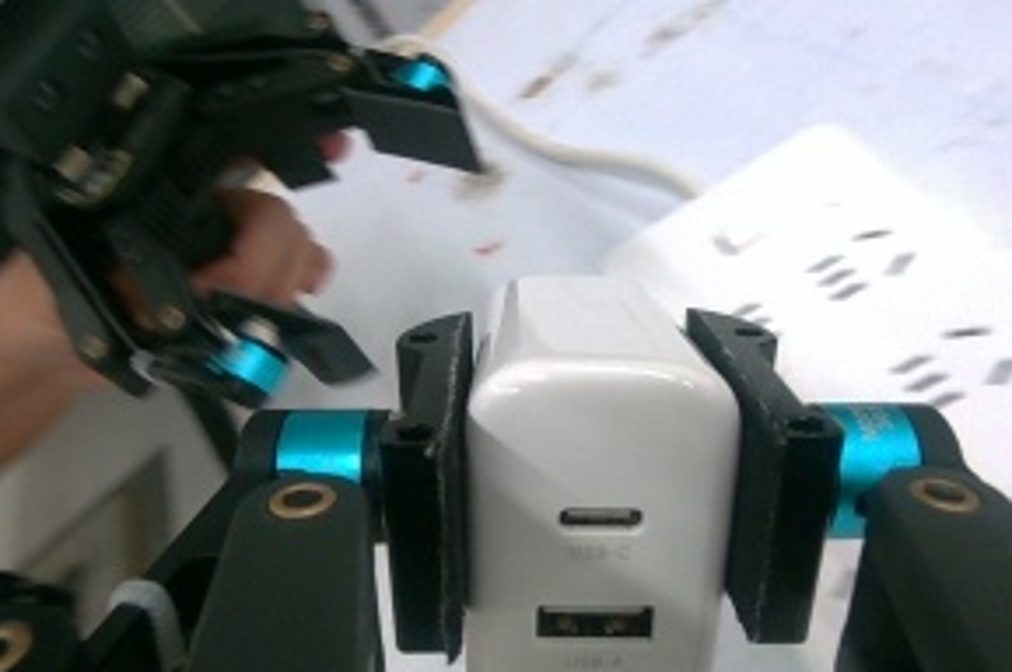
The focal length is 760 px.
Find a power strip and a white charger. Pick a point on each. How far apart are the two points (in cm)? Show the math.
Power strip: pixel (814, 250), depth ≈ 21.5 cm
White charger: pixel (604, 414), depth ≈ 9.0 cm
Difference across the image ≈ 8.8 cm
Depth difference = 21.5 - 9.0 = 12.5 cm
Straight-line distance = sqrt(difference across the image^2 + depth difference^2) = sqrt(8.8^2 + 12.5^2) = 15.3 cm
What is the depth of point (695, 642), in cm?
9.9
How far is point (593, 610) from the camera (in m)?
0.098
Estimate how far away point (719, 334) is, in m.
0.113
